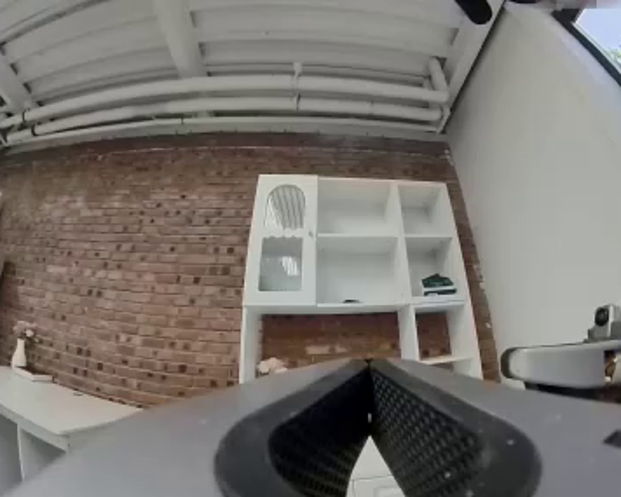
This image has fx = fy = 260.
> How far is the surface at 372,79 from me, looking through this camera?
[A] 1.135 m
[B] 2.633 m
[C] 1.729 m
C
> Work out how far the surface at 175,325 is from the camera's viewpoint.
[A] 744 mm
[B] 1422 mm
B
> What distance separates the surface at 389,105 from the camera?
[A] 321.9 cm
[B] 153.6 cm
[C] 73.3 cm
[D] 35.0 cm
B
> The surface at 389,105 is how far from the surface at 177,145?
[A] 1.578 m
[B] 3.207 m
A
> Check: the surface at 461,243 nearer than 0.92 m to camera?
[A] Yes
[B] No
B
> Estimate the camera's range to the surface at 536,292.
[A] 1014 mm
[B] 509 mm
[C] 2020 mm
A
